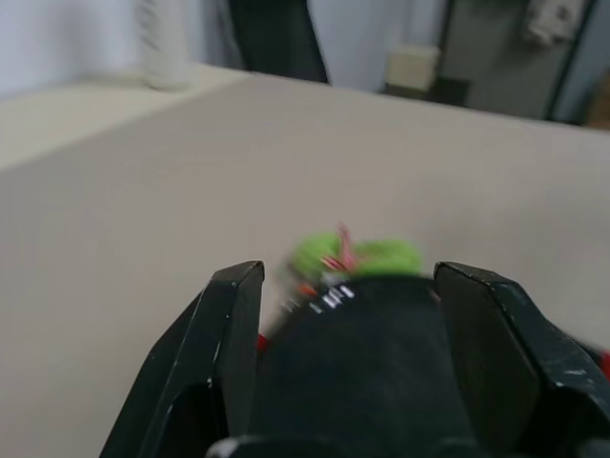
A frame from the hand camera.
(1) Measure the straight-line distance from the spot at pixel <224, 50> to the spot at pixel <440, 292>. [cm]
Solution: 92.2cm
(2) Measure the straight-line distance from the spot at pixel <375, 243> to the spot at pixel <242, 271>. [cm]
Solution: 20.5cm
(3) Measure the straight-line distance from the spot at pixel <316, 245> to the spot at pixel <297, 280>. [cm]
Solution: 2.7cm
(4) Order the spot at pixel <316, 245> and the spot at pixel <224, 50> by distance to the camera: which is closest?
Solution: the spot at pixel <316, 245>
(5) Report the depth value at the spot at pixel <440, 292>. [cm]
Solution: 10.2cm
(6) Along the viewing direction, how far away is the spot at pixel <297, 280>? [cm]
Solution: 26.9cm
